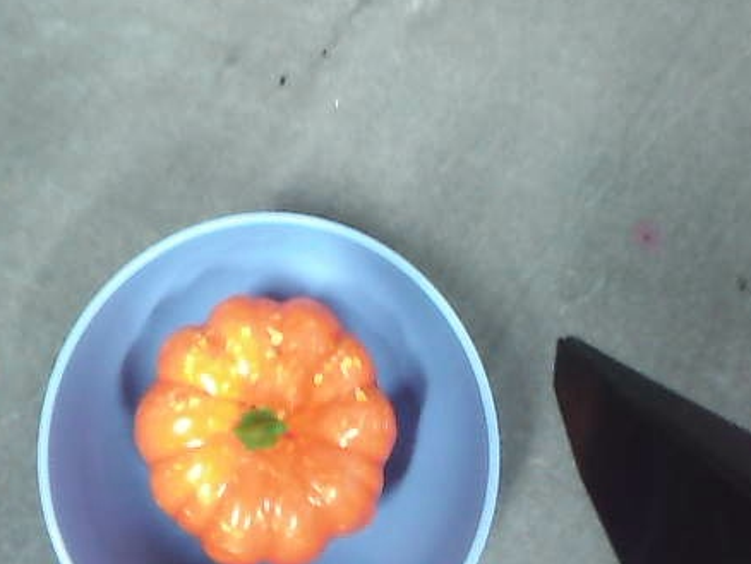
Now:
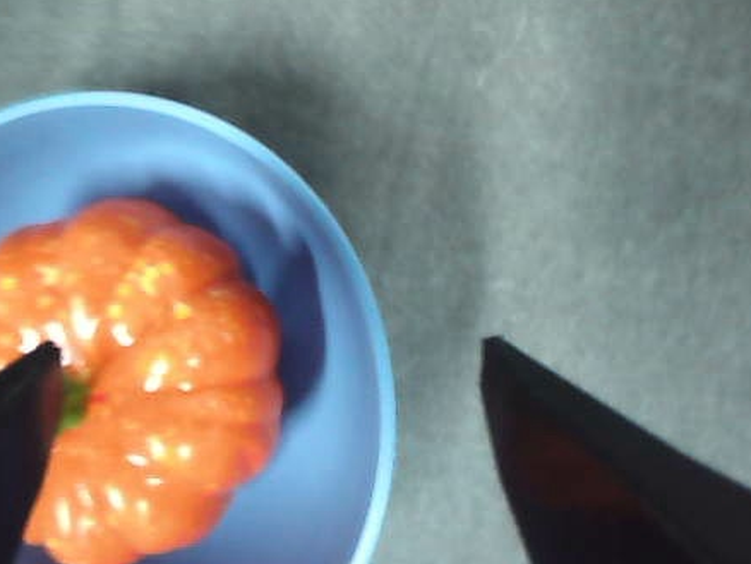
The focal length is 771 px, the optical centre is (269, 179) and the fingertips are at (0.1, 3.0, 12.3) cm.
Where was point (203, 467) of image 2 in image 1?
[343, 510]
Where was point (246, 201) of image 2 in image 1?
[386, 332]
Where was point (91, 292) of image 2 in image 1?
[304, 360]
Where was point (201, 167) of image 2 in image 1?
[362, 296]
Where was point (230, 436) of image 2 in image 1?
[365, 494]
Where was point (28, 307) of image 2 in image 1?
[257, 354]
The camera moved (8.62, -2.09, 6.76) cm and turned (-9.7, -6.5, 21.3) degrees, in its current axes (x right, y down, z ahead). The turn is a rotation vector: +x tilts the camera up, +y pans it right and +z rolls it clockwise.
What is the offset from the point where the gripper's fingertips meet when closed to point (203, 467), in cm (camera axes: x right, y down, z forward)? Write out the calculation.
Same point in image 1: (343, 510)
Lens distortion: small
Corrected for the turn = (343, 510) rotated by (9.7, 6.5, -21.3) degrees = (514, 311)
Disparity in x = 514 - 203 = 311 px
Pixels from centre = 514 - 269 = 245 px
Depth = (focal length * move right - pixels from centre * move ahead) / disparity = (771 * 8.62 - 245 * 6.76) / 311 = (6646.02 - 1656.2) / 311 = 4989.82 / 311 = 16.0 cm
Right of the camera = (x - centre x) * depth / focal length = (203 - 269) * 16.0 / 771 = -1.4 cm
Down from the camera = (y - centre y) * depth / focal length = (467 - 179) * 16.0 / 771 = 6.0 cm
Offset = (right, down, depth) - fingertips = (-1.4, 6.0, 16.0) - (0.1, 3.0, 12.3) = (-1.5, 3.0, 3.7) cm
Would closing now pinch that exact spot? no
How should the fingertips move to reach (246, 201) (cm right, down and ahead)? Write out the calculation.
Same point in image 1: (386, 332)
Lens distortion: small
Corrected for the turn = (386, 332) rotated by (9.7, 6.5, -21.3) degrees = (498, 135)
Disparity in x = 498 - 246 = 252 px
Pixels from centre = 498 - 269 = 229 px
Depth = (focal length * move right - pixels from centre * move ahead) / disparity = (771 * 8.62 - 229 * 6.76) / 252 = (6646.02 - 1548.04) / 252 = 5097.98 / 252 = 20.2 cm
Right of the camera = (x - centre x) * depth / focal length = (246 - 269) * 20.2 / 771 = -0.6 cm
Down from the camera = (y - centre y) * depth / focal length = (201 - 179) * 20.2 / 771 = 0.6 cm
Offset = (right, down, depth) - fingertips = (-0.6, 0.6, 20.2) - (0.1, 3.0, 12.3) = (-0.7, -2.4, 7.9) cm
Would closing now pinch that exact spot? no
